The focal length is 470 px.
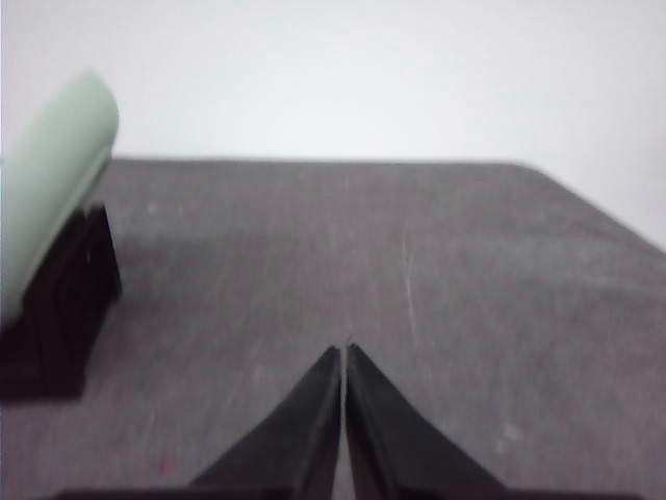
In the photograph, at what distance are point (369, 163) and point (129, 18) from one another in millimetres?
378

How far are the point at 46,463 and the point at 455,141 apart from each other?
644 mm

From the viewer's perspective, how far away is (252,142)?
70.0 cm

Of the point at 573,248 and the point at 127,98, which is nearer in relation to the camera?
the point at 573,248

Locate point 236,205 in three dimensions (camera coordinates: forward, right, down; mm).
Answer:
(551, -123, -50)

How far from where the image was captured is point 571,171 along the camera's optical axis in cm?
76.1

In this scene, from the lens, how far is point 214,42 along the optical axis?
24.99 inches

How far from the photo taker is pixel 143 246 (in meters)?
0.452

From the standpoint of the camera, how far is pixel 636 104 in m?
0.719

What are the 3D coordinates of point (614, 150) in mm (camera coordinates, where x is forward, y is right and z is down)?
(750, 431, -156)

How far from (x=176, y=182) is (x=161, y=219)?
11.4 centimetres

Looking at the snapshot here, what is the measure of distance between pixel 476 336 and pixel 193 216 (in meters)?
0.326

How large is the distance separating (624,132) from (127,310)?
0.748m

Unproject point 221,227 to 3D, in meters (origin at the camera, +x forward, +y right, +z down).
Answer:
(0.498, -0.128, -0.022)

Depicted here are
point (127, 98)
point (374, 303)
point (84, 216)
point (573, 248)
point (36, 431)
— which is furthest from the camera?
point (127, 98)

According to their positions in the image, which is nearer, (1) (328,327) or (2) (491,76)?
(1) (328,327)

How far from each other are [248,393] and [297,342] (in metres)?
0.058

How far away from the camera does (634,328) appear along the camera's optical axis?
380 mm

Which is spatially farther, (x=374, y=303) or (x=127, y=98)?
(x=127, y=98)

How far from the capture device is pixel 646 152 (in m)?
0.757

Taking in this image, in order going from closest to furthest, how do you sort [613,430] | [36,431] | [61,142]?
[61,142], [36,431], [613,430]

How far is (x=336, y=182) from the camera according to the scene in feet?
2.108

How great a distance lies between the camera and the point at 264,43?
640 mm
